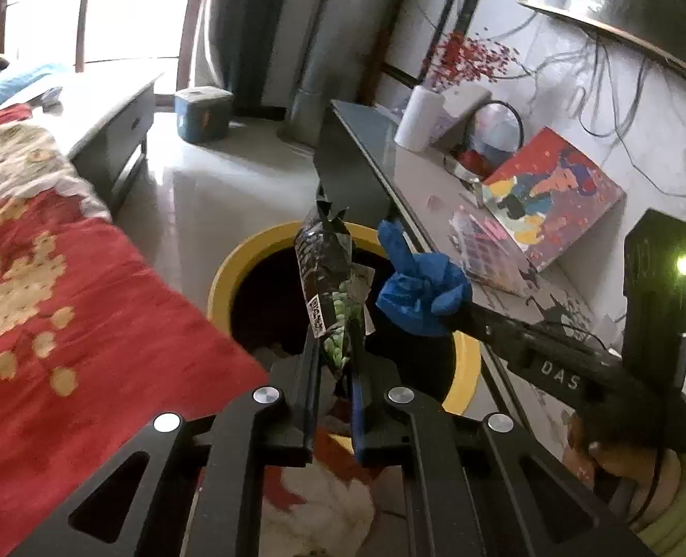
Depth of point 515,147 from the viewer? (in cm) Leave out the unit. -> 77.5
Camera-to-point 477,296 range? (in cm) Leave out the unit. -> 50.2
Please verify whether the lens is less than 34 cm from point 98,116. -> Nope.
I'd like the distance from the camera to point 265,170. (in cm) Leave out the unit. -> 141.6
Say the depth of point 481,126. (in cm) Leave out the unit. -> 88.3
